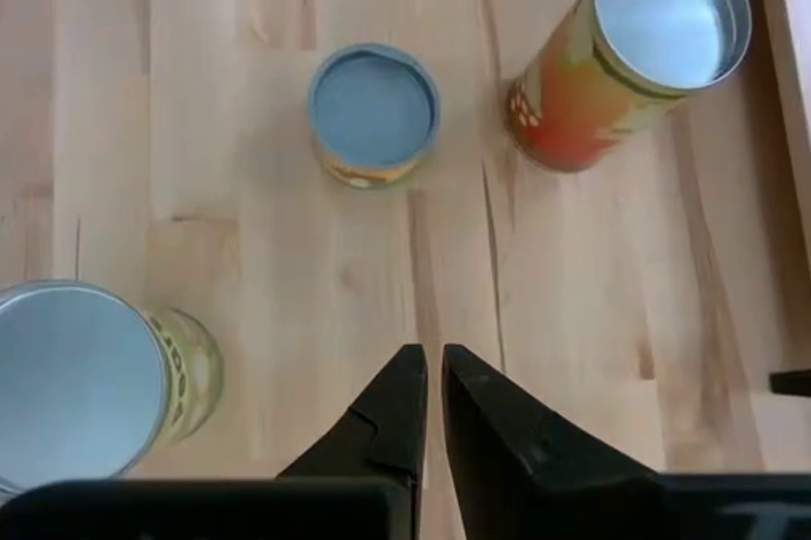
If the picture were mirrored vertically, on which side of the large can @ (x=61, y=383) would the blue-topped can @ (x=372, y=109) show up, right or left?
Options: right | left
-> right
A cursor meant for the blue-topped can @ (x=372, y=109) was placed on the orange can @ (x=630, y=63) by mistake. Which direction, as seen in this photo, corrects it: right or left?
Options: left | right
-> left
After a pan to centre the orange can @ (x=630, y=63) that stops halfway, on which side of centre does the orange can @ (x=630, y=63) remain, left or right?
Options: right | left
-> right
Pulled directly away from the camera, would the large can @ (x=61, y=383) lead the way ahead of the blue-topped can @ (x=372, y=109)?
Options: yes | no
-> no
